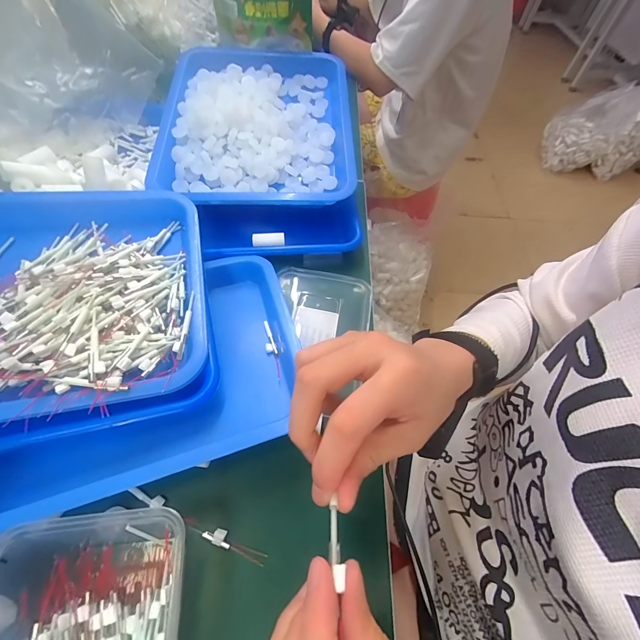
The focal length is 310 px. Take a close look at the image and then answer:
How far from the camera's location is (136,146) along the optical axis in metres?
0.50

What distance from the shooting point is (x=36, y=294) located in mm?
255

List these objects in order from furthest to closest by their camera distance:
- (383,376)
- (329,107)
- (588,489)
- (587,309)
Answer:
(329,107), (587,309), (588,489), (383,376)

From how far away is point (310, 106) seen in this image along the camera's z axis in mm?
487

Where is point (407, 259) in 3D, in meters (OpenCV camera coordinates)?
(0.287, -0.199, 1.028)

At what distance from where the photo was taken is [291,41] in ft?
1.68

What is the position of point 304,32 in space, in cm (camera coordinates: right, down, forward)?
(-2.6, -47.1, 51.2)

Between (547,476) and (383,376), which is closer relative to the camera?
(383,376)

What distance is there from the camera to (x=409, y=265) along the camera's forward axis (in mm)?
1021

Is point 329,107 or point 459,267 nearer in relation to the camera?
point 329,107

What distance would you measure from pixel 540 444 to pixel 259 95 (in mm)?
534

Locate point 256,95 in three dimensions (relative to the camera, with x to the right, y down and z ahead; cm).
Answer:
(-9.2, -32.2, 44.8)

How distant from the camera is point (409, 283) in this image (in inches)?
40.21

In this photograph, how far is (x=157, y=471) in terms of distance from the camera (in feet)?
0.73

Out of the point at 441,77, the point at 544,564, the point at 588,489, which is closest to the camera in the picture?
the point at 588,489

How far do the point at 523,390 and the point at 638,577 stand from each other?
0.13 metres

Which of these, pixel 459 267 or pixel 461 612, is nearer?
pixel 461 612

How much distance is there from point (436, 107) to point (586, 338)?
810 mm

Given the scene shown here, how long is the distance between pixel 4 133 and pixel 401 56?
0.67 metres

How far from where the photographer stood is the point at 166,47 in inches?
26.61

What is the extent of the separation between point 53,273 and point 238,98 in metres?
0.34

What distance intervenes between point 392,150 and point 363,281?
2.317 feet

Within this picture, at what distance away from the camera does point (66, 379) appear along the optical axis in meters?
0.23
